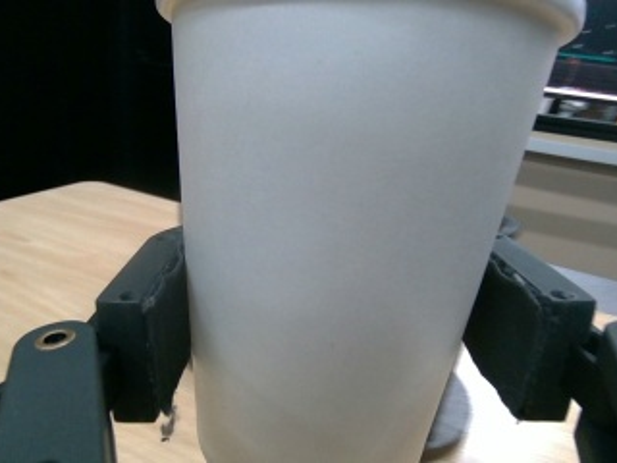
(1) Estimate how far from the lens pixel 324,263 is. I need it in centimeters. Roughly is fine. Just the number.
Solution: 6
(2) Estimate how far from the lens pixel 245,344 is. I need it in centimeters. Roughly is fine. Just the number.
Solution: 7
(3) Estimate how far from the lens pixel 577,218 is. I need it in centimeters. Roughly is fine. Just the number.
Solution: 133
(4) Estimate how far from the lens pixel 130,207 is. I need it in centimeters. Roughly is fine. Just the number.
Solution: 53
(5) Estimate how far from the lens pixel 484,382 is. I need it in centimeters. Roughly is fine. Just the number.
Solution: 29
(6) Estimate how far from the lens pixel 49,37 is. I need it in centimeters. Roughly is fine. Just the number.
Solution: 115
